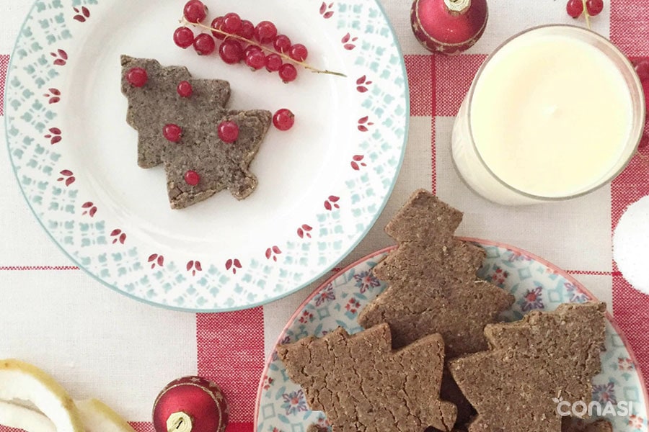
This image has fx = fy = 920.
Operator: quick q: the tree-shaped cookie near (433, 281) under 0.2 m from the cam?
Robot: no
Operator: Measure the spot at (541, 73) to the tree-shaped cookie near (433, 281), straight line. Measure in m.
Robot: 0.108 m
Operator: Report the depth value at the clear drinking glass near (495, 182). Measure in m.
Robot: 0.421 m
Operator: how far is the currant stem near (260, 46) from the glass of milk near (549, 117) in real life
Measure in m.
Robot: 0.144 m
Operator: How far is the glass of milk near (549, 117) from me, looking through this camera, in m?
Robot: 0.415 m
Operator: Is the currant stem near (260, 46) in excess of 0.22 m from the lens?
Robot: yes
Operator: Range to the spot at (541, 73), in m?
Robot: 0.418 m
